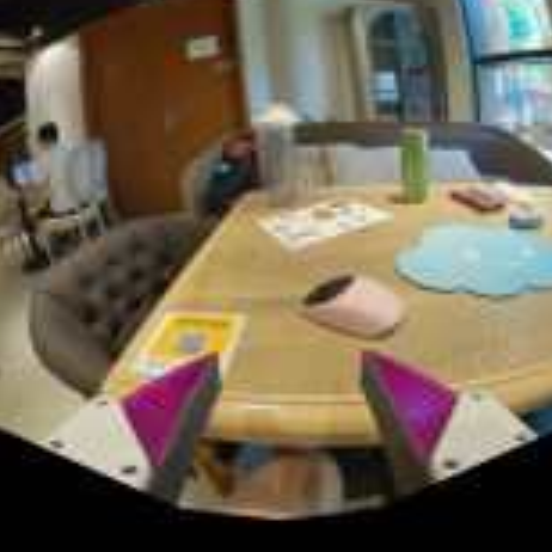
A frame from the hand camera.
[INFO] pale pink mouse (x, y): <353, 302>
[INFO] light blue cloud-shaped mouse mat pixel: <489, 263>
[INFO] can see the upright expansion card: NO
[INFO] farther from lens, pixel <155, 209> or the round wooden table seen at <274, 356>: Pixel <155, 209>
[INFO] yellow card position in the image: <184, 342>
